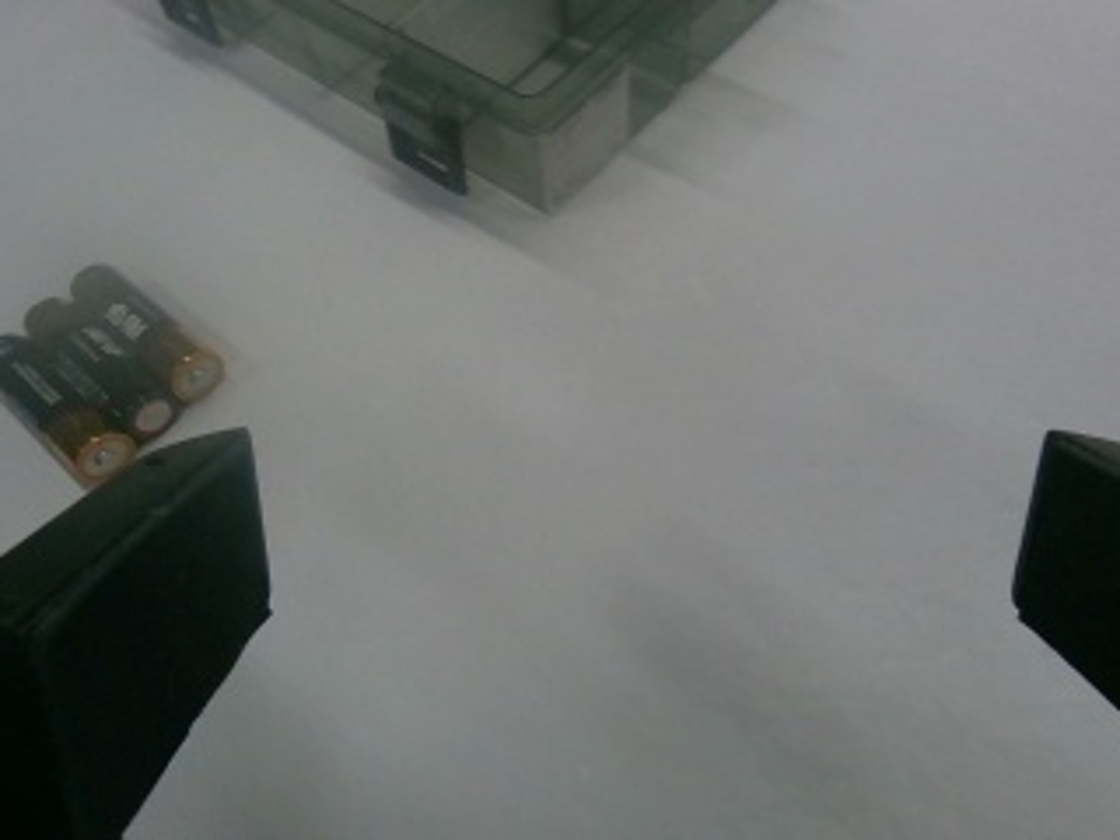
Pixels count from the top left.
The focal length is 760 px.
- Edge to edge, how wide is the pack? I need it in millimetres. A rough figure will do.
- approximately 42mm
